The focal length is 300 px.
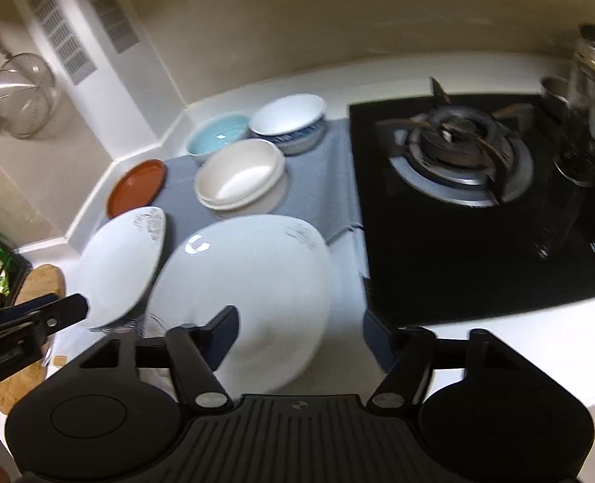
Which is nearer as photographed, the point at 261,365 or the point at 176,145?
the point at 261,365

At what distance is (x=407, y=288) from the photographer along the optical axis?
0.266 meters

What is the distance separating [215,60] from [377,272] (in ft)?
1.788

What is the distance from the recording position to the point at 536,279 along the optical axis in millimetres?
223

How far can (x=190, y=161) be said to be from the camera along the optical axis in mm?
534

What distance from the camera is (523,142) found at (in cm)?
32.1

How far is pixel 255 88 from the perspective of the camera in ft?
1.884

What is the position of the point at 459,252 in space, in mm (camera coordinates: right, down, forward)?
(163, 11, 270)

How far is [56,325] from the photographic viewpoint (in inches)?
5.52

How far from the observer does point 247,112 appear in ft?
2.029

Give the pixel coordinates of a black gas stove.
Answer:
[452,151]

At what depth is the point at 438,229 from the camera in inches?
11.57

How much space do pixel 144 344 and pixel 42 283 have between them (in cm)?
63.1

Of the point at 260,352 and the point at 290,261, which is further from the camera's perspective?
the point at 290,261

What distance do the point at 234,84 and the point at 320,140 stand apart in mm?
285

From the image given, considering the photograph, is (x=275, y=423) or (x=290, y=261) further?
(x=290, y=261)

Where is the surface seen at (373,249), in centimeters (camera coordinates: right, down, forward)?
(7.9, 0.8, 30.5)

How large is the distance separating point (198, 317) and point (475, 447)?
308mm

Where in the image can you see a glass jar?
[585,106]
